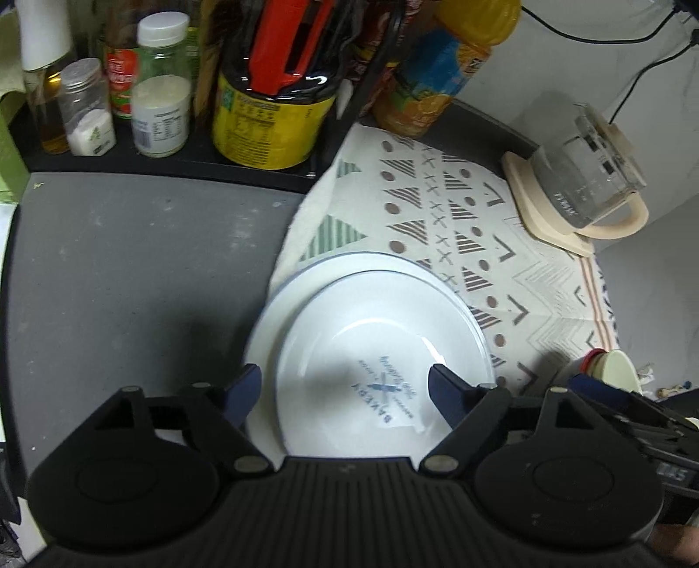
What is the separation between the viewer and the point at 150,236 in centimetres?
23.1

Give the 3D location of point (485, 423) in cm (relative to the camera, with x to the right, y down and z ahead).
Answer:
(3.7, 3.5, 7.6)

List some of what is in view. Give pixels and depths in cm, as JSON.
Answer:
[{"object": "larger white plate", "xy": [267, 323], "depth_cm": 20.2}, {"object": "small white plate", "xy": [350, 350], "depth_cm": 23.1}, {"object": "patterned cloth", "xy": [481, 245], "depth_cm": 37.1}]

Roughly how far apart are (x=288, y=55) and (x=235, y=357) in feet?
0.706

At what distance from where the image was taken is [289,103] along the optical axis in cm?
20.2

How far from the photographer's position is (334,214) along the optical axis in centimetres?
30.0

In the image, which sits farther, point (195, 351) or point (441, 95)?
point (441, 95)

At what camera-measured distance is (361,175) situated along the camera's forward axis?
33.1 centimetres

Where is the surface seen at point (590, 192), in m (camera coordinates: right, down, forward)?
(0.339, -0.138, 0.345)

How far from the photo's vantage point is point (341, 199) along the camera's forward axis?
0.310 meters

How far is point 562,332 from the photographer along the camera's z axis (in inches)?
15.10

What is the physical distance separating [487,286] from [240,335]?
26.9 centimetres

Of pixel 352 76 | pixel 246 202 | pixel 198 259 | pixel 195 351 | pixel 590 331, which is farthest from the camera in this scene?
pixel 590 331

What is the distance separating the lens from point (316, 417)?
0.201 metres

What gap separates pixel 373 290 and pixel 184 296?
14.5cm

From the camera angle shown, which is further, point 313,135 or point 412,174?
point 412,174

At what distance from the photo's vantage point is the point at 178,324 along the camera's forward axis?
0.719 feet

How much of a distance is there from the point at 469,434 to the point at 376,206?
0.281 metres
